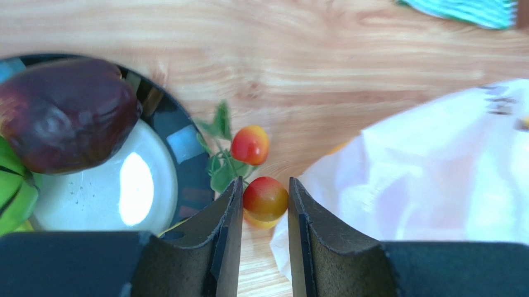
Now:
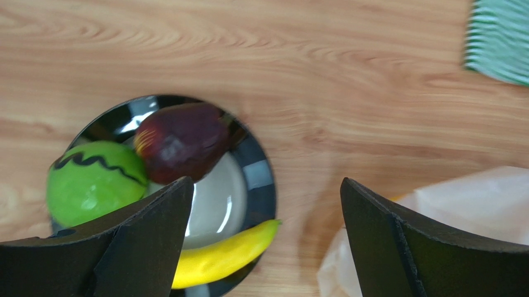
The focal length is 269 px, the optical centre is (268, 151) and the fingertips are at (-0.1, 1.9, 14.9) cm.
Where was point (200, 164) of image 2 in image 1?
[99, 138]
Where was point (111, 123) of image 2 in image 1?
out of view
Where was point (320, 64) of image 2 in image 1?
[243, 6]
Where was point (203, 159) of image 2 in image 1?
[102, 131]
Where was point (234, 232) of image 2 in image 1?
[168, 216]
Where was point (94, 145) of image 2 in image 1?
out of view
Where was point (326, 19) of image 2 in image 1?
out of view
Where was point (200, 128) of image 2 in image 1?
[89, 90]
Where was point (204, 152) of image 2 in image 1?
[101, 122]
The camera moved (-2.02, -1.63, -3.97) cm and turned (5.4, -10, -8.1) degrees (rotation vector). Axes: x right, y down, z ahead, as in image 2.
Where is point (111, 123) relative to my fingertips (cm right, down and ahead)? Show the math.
In image 1: out of view, so can't triangulate
Estimated depth ~ 27.3 cm
Right of the camera ~ -16.1 cm
Down from the camera ~ -2.8 cm
Offset = (right, down, depth) - fingertips = (-16.1, -2.8, 27.3) - (-0.1, 1.9, 14.9) = (-16.0, -4.7, 12.4) cm
Between the fingers? no
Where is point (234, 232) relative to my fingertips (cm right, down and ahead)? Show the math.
In image 1: (168, 216)
Lens distortion: small
With the camera's turn undone = (168, 216) rotated by (-5.4, 10, 8.1) degrees = (207, 228)
Disparity in x = 207 - 234 = -27 px
Pixels from centre = 207 - 268 = -61 px
Depth = (focal length * move right - pixels from centre * move ahead) / disparity = (269 * (-2.02) - (-61) * (-3.97)) / (-27) = (-543.38 - 242.17) / (-27) = -785.55 / (-27) = 29.1 cm
Right of the camera = (x - centre x) * depth / focal length = (234 - 268) * 29.1 / 269 = -3.7 cm
Down from the camera = (y - centre y) * depth / focal length = (232 - 151) * 29.1 / 269 = 8.8 cm
Offset = (right, down, depth) - fingertips = (-3.7, 8.8, 29.1) - (-0.1, 1.9, 14.9) = (-3.6, 6.9, 14.2) cm
Between the fingers? no
